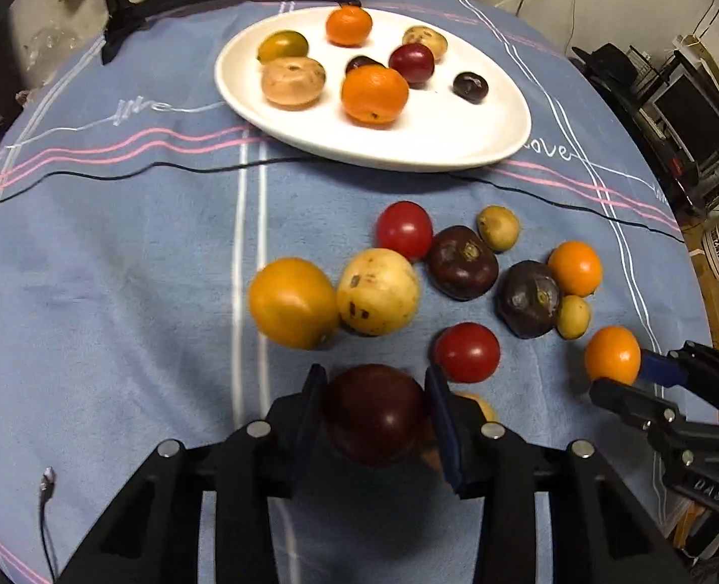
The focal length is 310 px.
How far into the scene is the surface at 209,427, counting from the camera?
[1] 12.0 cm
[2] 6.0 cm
[1]
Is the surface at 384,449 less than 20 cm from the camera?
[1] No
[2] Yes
[2]
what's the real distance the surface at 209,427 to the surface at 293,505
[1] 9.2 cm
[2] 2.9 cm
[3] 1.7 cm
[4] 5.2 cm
[4]
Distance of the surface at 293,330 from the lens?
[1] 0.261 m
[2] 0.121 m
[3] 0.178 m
[2]
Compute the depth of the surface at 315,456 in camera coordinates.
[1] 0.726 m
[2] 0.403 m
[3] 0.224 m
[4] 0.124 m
[4]
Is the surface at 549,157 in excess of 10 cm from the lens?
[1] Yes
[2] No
[1]
